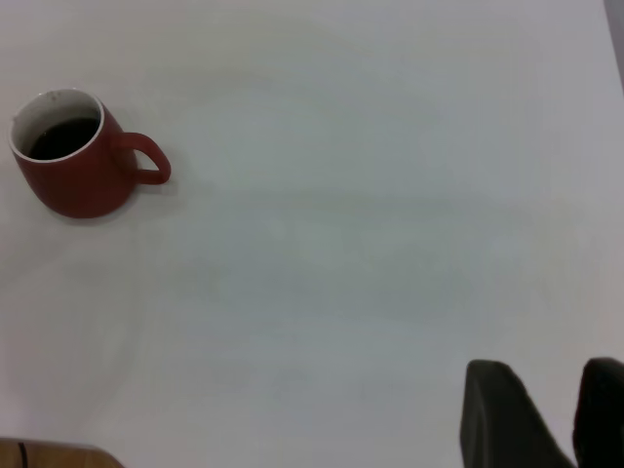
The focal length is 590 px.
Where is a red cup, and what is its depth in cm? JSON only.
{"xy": [92, 180], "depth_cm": 52.8}
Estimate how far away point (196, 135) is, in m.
0.62
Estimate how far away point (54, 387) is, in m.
0.49
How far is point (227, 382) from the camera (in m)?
0.49
